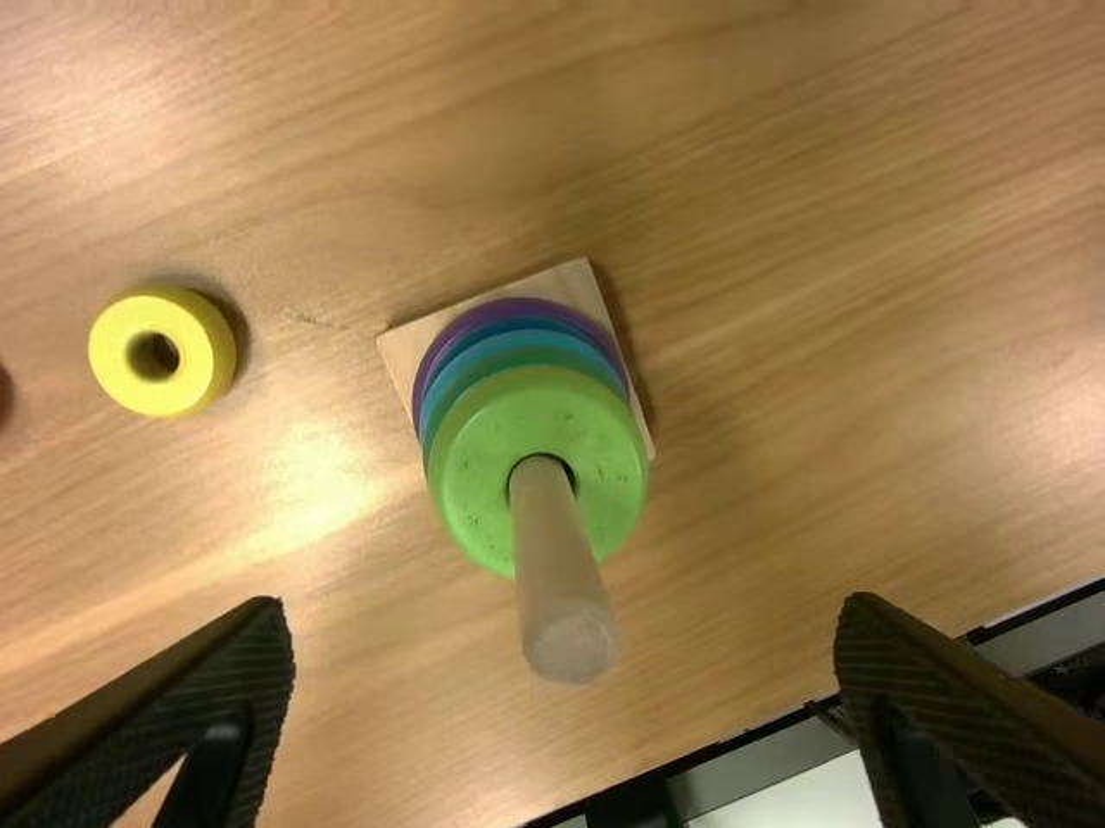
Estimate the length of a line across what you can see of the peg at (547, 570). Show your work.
True size ≈ 1.5 cm
Endpoints: (516, 574), (598, 566)
Size in the image = √((598 − 516)² + (574 − 566)²) = 82 px
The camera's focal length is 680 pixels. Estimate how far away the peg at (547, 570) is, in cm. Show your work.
Depth = focal length × true size ÷ size in the image = 680 × 1.5 ÷ 82 = 12.4 cm
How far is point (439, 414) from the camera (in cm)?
18.0
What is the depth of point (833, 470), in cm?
29.9
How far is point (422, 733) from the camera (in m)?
0.307
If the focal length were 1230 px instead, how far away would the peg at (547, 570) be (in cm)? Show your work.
Depth = focal length × true size ÷ size in the image = 1230 × 1.5 ÷ 82 = 22.5 cm
